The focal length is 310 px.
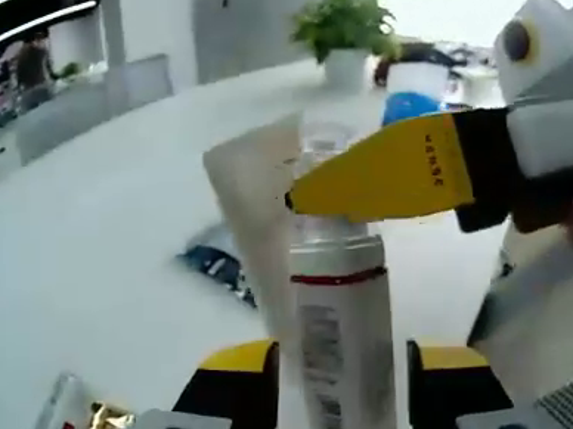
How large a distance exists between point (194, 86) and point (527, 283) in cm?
300.1

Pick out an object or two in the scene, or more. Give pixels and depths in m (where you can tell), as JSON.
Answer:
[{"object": "white table", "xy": [80, 273], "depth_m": 0.343}, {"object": "pump bottle", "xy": [343, 353], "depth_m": 0.091}, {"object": "gold packet", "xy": [102, 428]}, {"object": "cream tube", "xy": [250, 192], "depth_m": 0.132}]

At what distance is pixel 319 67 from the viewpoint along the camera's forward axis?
1294 millimetres

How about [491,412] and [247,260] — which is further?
[247,260]

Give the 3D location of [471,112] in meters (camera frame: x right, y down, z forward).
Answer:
(0.049, -0.028, 0.071)

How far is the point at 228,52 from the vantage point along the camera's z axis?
288.2 cm

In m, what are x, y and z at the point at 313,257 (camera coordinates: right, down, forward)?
(0.008, 0.012, 0.090)

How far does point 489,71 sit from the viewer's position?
883 millimetres

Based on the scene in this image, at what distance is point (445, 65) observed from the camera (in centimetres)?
101.5

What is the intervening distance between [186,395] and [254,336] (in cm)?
19.0

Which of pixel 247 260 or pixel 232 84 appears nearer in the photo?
pixel 247 260

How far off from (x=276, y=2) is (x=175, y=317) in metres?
2.812

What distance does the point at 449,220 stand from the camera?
348 mm

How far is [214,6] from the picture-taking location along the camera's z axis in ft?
8.664

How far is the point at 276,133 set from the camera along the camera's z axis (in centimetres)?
13.6

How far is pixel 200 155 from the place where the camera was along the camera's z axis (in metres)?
0.585

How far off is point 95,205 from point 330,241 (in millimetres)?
525
